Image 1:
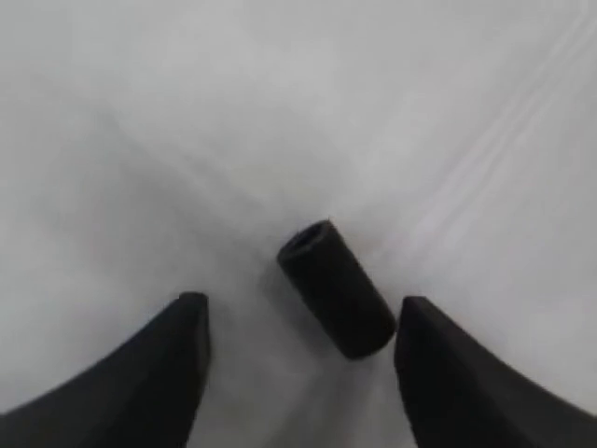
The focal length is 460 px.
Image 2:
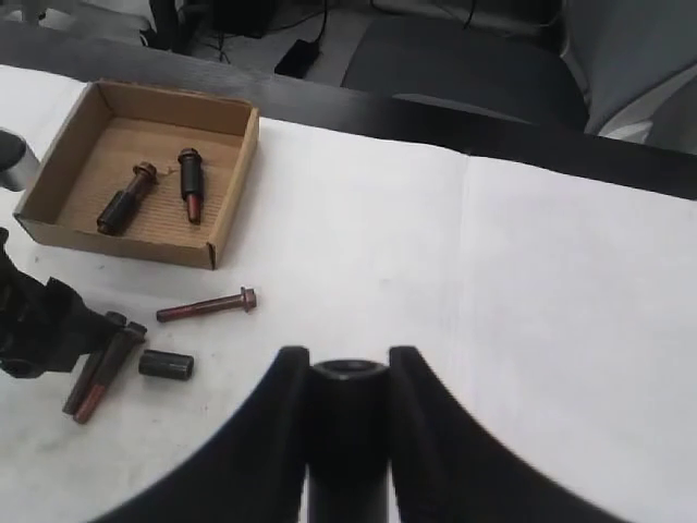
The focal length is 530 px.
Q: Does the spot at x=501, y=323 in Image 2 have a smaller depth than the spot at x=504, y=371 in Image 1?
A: No.
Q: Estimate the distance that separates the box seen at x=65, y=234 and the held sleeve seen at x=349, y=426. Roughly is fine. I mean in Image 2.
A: 386mm.
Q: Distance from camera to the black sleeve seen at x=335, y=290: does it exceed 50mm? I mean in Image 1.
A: Yes.
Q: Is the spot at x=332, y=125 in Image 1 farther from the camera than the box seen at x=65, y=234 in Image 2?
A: No.
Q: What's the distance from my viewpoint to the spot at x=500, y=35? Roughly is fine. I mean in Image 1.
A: 137mm.
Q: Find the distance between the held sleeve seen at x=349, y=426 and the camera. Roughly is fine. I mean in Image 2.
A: 103mm.
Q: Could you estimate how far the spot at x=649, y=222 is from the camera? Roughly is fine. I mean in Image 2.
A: 503mm.
